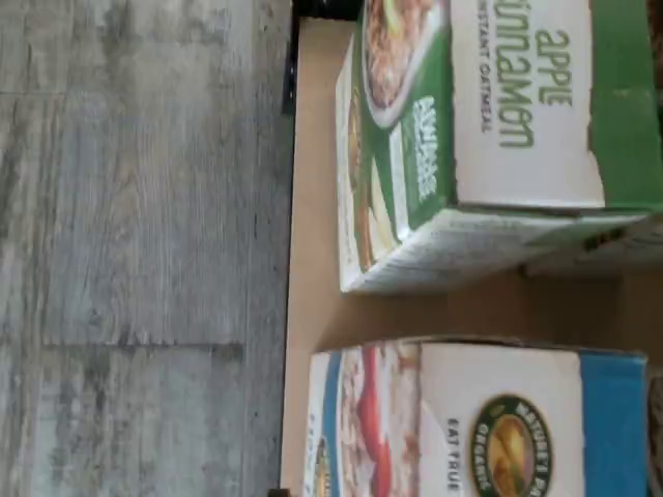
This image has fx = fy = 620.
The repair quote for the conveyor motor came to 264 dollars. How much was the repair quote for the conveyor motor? 264 dollars
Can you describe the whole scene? The photo looks down on food boxes sitting on a tan, cardboard-like surface. One is green and white and the other has a white and blue top. A grey wood-look floor fills the left side.
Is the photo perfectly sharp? No, it looks a little soft, though the larger printed words can still be read.
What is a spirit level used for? It is used to check whether a surface is perfectly horizontal or vertical.
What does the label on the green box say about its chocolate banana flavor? It says apple cinnamon, not chocolate banana.
Need depth of the surface at (543, 249) from the camera. (Unit: m) Answer in a sentence. From where the picture was taken, the surface at (543, 249) is about 0.222 meters away.
